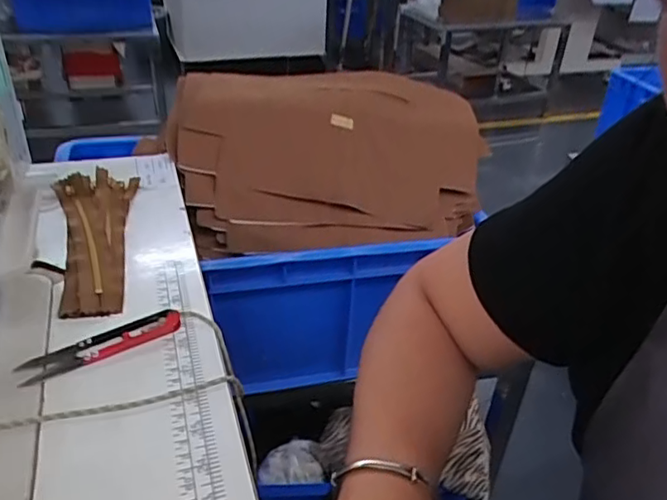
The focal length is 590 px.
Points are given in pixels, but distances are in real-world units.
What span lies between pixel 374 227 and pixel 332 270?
92 millimetres

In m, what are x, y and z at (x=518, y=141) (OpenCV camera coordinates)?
(0.788, -0.464, 2.511)

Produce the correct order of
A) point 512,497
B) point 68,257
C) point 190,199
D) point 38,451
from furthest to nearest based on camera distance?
1. point 512,497
2. point 190,199
3. point 68,257
4. point 38,451

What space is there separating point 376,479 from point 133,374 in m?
0.167

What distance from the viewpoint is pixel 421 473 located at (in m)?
0.339

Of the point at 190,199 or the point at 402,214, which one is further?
the point at 402,214

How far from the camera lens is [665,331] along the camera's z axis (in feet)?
0.847

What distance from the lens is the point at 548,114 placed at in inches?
103.78

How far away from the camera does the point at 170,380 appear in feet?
1.233

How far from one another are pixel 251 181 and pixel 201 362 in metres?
0.287

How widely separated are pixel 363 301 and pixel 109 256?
0.302m

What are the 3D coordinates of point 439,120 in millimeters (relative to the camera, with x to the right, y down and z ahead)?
(133, -163, 742)

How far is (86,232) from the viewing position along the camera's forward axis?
490mm

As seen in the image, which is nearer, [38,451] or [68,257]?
[38,451]

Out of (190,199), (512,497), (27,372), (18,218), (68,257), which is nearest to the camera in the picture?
(27,372)

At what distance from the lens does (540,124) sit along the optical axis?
8.549 ft

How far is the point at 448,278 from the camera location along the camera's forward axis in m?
0.409

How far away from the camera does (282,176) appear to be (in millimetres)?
638

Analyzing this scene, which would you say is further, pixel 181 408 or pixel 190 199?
pixel 190 199

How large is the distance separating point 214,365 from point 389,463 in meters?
0.130

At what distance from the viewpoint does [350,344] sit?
0.711 m

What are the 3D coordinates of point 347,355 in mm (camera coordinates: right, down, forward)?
(18, 129, 720)

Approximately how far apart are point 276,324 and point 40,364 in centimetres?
31.5
